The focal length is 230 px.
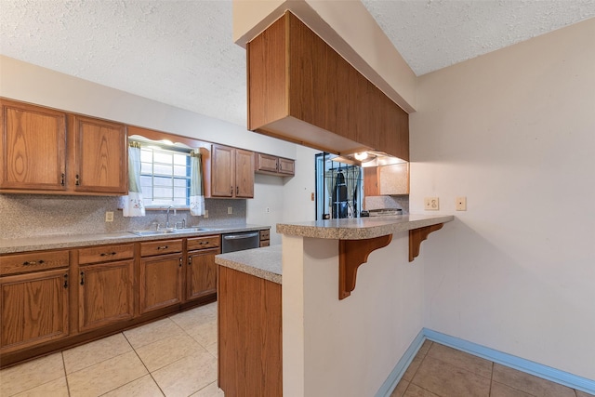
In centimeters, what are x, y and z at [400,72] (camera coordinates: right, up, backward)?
(84, 103, -190)

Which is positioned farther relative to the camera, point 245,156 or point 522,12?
point 245,156

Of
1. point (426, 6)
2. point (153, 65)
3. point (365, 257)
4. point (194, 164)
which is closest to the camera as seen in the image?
point (365, 257)

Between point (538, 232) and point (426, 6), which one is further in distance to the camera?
point (538, 232)

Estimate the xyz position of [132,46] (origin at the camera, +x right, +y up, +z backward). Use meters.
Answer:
(-1.31, 1.20, -1.84)

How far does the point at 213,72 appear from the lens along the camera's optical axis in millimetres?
2189

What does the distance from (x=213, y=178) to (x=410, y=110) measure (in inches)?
101

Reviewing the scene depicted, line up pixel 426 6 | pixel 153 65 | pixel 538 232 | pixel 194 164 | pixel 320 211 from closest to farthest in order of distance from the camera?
pixel 426 6, pixel 538 232, pixel 153 65, pixel 194 164, pixel 320 211

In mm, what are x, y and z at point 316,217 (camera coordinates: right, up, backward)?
(349, -340, -4242)

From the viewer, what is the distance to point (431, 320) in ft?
6.96

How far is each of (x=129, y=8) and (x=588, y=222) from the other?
3.30 metres

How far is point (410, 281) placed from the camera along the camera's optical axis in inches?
76.3

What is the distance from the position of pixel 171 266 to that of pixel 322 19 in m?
2.69

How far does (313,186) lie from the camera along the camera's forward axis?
14.0 ft

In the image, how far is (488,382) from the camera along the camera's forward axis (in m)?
1.59

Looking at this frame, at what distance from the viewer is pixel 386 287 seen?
1550 millimetres

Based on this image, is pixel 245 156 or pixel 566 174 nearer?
pixel 566 174

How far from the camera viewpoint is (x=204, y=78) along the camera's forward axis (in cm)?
230

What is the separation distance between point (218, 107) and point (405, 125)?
223 cm

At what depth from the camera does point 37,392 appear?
1.51 m

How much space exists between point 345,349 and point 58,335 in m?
2.37

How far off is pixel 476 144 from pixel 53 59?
364 centimetres

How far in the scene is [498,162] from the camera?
1824mm
